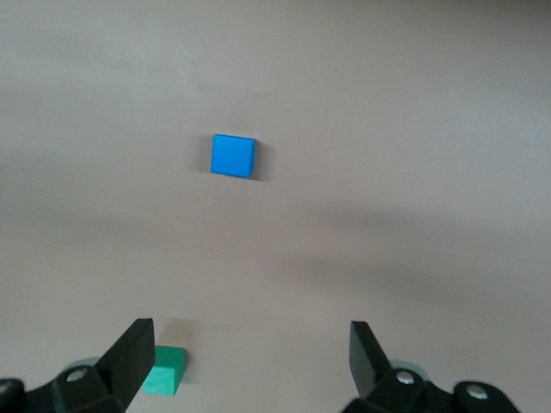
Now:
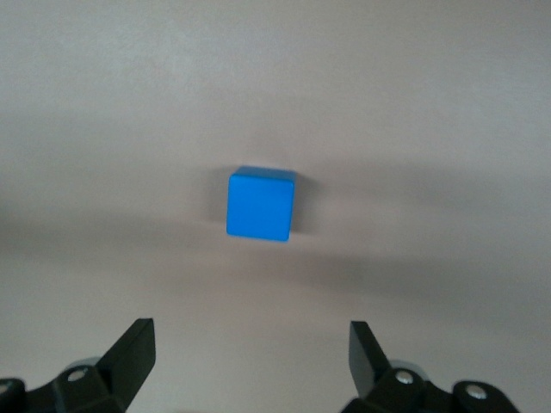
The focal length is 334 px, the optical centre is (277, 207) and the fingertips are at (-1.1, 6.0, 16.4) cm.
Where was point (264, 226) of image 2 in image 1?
[235, 166]
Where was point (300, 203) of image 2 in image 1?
[260, 160]
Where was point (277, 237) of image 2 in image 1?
[242, 174]
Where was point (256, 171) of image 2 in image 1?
[230, 136]
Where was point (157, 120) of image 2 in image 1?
[165, 102]
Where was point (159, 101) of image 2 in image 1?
[167, 91]
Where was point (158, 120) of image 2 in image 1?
[166, 102]
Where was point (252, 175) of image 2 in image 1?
[228, 136]
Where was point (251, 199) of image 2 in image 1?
[227, 149]
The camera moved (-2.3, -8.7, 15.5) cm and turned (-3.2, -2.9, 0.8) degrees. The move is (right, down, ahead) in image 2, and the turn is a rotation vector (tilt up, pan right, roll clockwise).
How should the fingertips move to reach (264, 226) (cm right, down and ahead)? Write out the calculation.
Match in image 1: (235, 166)
Lens distortion: small
Corrected for the turn = (235, 166) rotated by (3.2, 2.9, -0.8) degrees = (251, 148)
Disparity in y = 148 − 226 = -78 px
Pixels from centre = 148 − 207 = -59 px
Depth = (focal length × move down − pixels from centre × move ahead) / disparity = (334 × (-8.7) − (-59) × 15.5) / (-78) = (-2905.8 − (-914.5)) / (-78) = -1991.3 / (-78) = 25.5 cm
Right of the camera = (x − centre x) × depth / focal length = (264 − 277) × 25.5 / 334 = -1.0 cm
Down from the camera = (y − centre y) × depth / focal length = (226 − 207) × 25.5 / 334 = 1.5 cm
Offset = (right, down, depth) − fingertips = (-1.0, 1.5, 25.5) − (-1.1, 6.0, 16.4) = (0.1, -4.5, 9.1) cm
Between the fingers? no
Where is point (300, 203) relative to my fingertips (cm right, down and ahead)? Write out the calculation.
Match in image 1: (260, 160)
Lens distortion: small
Corrected for the turn = (260, 160) rotated by (3.2, 2.9, -0.8) degrees = (276, 141)
Disparity in y = 141 − 203 = -62 px
Pixels from centre = 141 − 207 = -66 px
Depth = (focal length × move down − pixels from centre × move ahead) / disparity = (334 × (-8.7) − (-66) × 15.5) / (-62) = (-2905.8 − (-1023)) / (-62) = -1882.8 / (-62) = 30.4 cm
Right of the camera = (x − centre x) × depth / focal length = (300 − 277) × 30.4 / 334 = 2.1 cm
Down from the camera = (y − centre y) × depth / focal length = (203 − 207) × 30.4 / 334 = -0.4 cm
Offset = (right, down, depth) − fingertips = (2.1, -0.4, 30.4) − (-1.1, 6.0, 16.4) = (3.2, -6.4, 14.0) cm
Between the fingers? no
